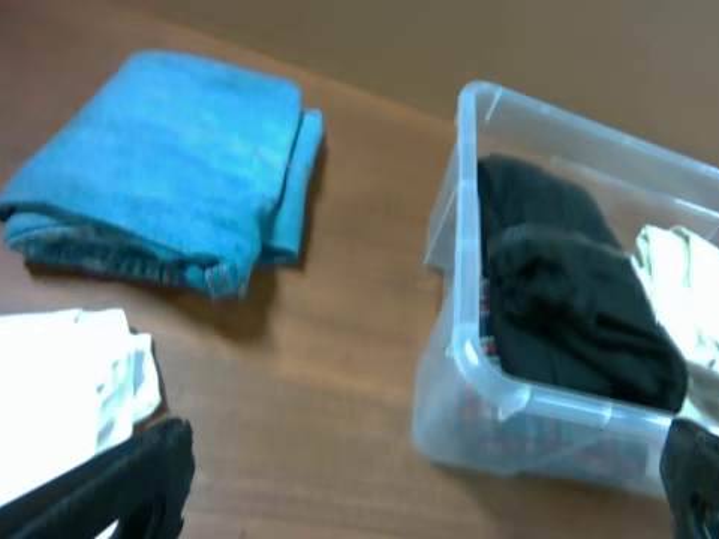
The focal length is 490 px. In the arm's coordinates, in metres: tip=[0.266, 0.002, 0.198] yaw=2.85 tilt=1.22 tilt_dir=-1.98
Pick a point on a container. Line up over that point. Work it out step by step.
Container: pixel (557, 440)
Spot straight below the gripper: below the picture
Gap right in the picture ≈ 0.123 m
Gap up in the picture ≈ 0.074 m
Picture right, in the arm's axes = (cos(yaw), sin(yaw)) = (cos(2.85), sin(2.85)) = (-0.958, 0.287)
Picture up, in the arm's axes = (-sin(yaw), cos(yaw)) = (-0.287, -0.958)
Move = gap right * picture right + gap up * picture up = 0.123 * (-0.958, 0.287) + 0.074 * (-0.287, -0.958) = (-0.139, -0.036) m
New position = tip + move = (0.266, 0.002) + (-0.139, -0.036) = (0.127, -0.034) m
Length of the move = sqrt((-0.139)^2 + (-0.036)^2) = 0.144 m
Lined up already (within 0.02 m)? 0.144 >= 0.02, so no
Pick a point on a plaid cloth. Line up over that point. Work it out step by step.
Plaid cloth: pixel (525, 442)
Spot straight below the gripper: below the picture
Gap right in the picture ≈ 0.109 m
Gap up in the picture ≈ 0.076 m
Picture right, in the arm's axes = (cos(yaw), sin(yaw)) = (cos(2.85), sin(2.85)) = (-0.958, 0.287)
Picture up, in the arm's axes = (-sin(yaw), cos(yaw)) = (-0.287, -0.958)
Move = gap right * picture right + gap up * picture up = 0.109 * (-0.958, 0.287) + 0.076 * (-0.287, -0.958) = (-0.126, -0.042) m
New position = tip + move = (0.266, 0.002) + (-0.126, -0.042) = (0.140, -0.040) m
Length of the move = sqrt((-0.126)^2 + (-0.042)^2) = 0.133 m
Lined up already (within 0.02 m)? 0.133 >= 0.02, so no
